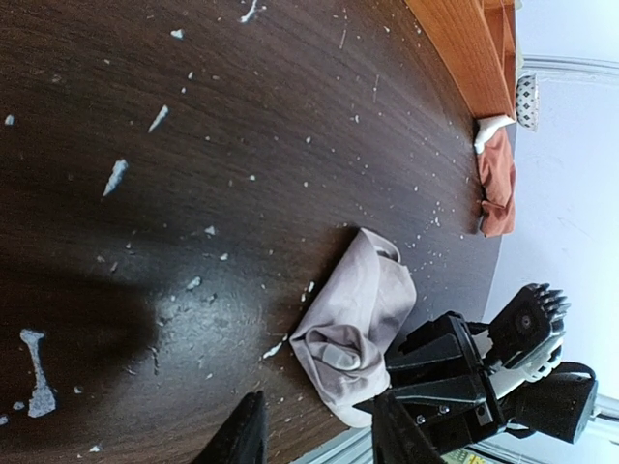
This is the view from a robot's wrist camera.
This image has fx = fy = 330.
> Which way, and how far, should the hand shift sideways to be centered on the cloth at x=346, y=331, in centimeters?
right: 1.2
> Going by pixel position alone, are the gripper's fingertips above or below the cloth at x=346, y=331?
below
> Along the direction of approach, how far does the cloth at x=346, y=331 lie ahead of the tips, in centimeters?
6.1
